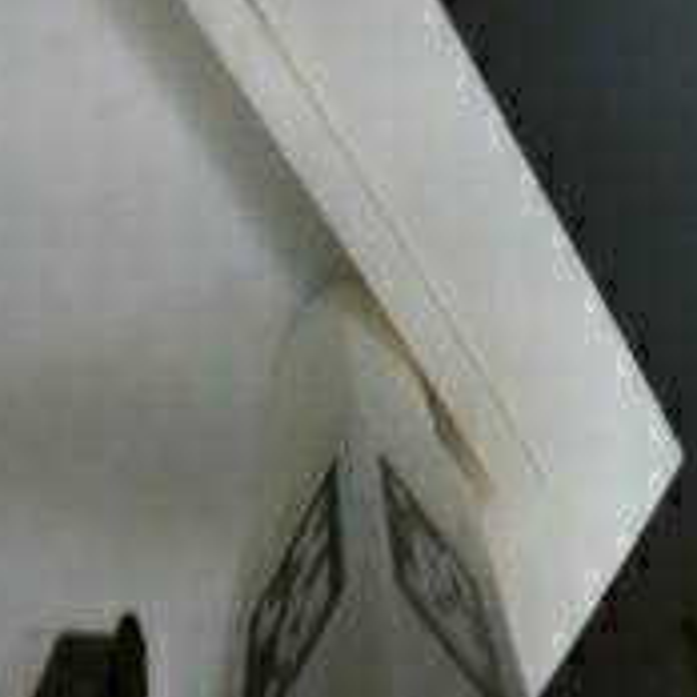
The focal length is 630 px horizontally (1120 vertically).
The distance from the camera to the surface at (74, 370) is 13.5cm.
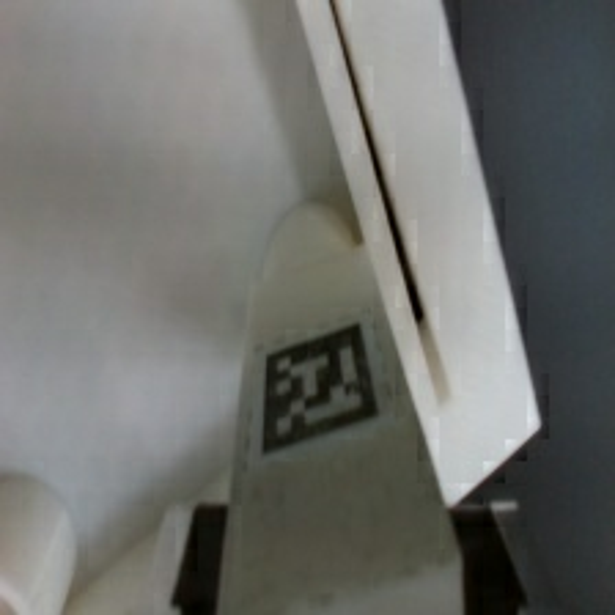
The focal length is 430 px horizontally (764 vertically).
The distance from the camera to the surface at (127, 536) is 15.8cm.
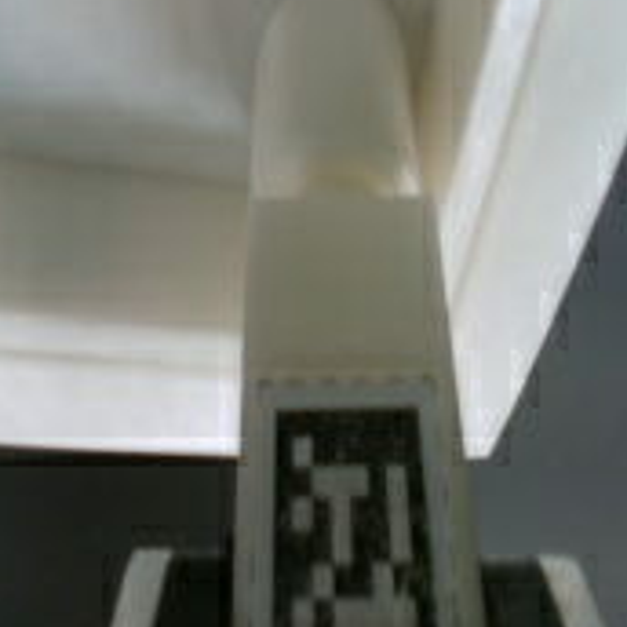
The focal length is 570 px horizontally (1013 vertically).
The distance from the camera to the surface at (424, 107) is 11.8cm.
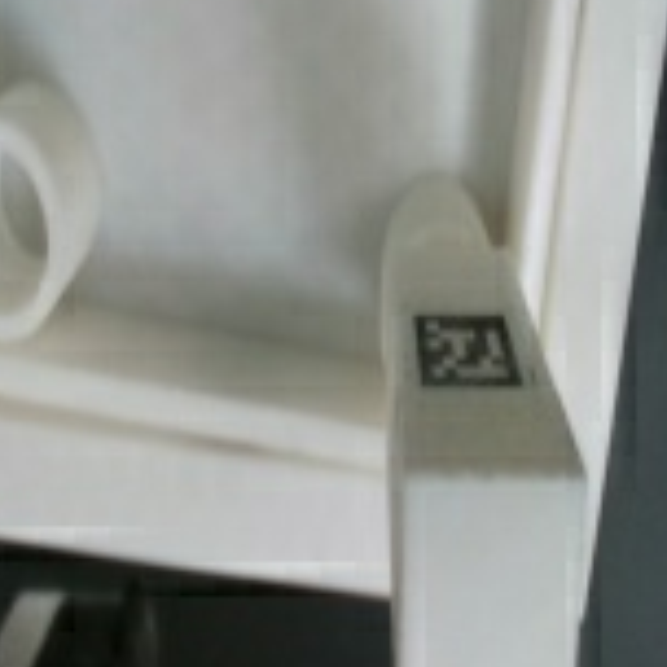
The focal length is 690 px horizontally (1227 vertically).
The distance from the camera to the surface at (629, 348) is 20.6cm.
